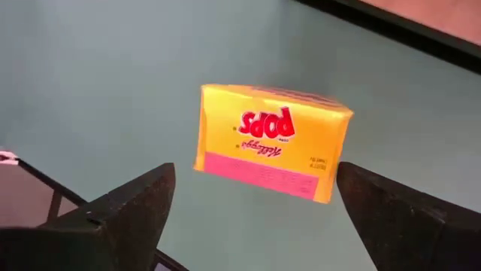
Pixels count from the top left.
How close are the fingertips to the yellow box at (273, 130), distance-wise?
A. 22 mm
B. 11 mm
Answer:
A. 22 mm
